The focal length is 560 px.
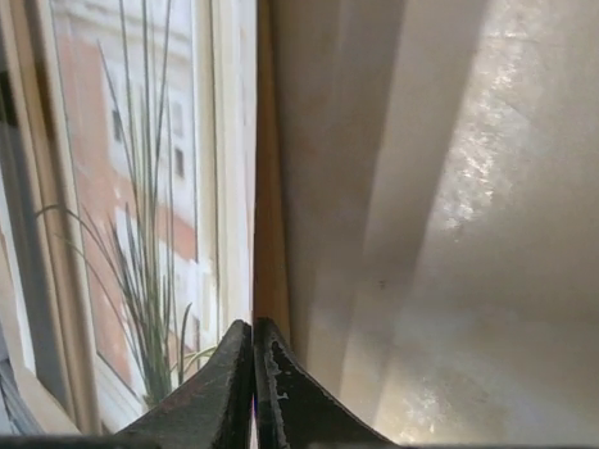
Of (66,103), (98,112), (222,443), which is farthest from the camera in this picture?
(66,103)

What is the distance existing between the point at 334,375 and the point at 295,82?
0.269 ft

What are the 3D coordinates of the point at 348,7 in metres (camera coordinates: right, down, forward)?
(0.010, -0.045, 0.119)

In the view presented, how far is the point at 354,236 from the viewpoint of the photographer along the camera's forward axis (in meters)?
0.137

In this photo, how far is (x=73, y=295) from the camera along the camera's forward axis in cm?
30.7

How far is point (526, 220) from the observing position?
105 millimetres

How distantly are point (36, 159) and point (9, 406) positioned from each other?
0.440m

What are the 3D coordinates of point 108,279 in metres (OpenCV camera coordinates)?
(-0.092, 0.026, 0.262)

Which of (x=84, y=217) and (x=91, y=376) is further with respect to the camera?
(x=91, y=376)

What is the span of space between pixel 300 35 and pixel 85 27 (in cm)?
11.0

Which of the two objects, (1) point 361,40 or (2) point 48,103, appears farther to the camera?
(2) point 48,103

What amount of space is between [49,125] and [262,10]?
0.537ft

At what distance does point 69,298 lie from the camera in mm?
314

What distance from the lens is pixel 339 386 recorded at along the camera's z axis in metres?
0.159

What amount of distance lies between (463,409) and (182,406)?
0.072 m

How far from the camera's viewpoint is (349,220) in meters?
0.137

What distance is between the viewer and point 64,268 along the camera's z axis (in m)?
0.306

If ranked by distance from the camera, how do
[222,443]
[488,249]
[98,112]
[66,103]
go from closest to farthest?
1. [222,443]
2. [488,249]
3. [98,112]
4. [66,103]

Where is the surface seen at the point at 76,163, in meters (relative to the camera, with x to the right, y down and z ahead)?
(-0.101, -0.027, 0.246)

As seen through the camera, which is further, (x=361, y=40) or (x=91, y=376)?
(x=91, y=376)

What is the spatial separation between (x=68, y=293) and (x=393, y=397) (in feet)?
0.762

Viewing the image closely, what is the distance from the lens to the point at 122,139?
0.207 meters

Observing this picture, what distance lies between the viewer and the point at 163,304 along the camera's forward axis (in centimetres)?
22.5
